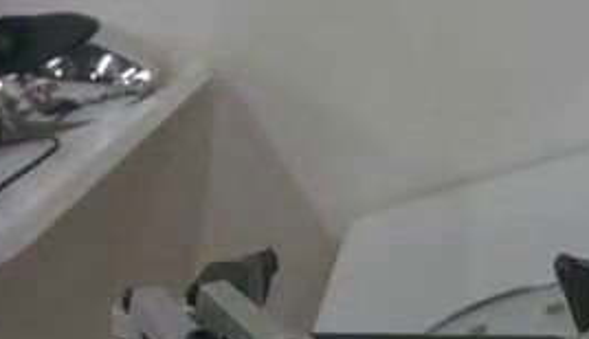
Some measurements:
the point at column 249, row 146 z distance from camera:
0.77 m
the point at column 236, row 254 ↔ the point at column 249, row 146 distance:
0.13 m
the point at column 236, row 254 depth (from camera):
0.83 m
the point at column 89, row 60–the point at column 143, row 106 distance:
0.09 m
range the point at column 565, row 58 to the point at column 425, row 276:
0.24 m
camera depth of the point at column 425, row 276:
0.60 m
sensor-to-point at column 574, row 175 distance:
0.64 m
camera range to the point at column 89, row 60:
0.70 m
